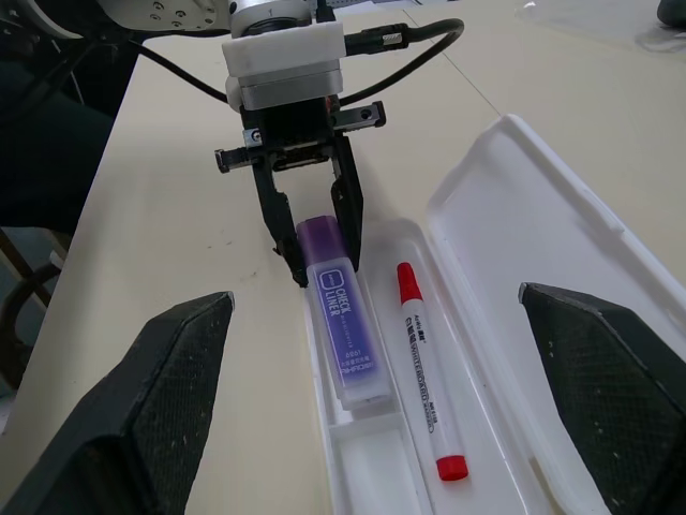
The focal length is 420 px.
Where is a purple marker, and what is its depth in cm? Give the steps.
Location: (354, 356)
Edges: (312, 219), (368, 402)
Size in the image = sqrt((368 - 312)^2 + (402 - 219)^2) = 191 px
Physical size: about 10.7 cm
Depth = focal length * physical size / size in the image = 420 * 10.7 / 191 = 23.5 cm
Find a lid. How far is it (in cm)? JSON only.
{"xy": [516, 220], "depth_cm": 22.4}
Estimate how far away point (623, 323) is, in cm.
7.1
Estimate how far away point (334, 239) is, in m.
0.25
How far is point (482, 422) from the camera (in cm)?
20.9
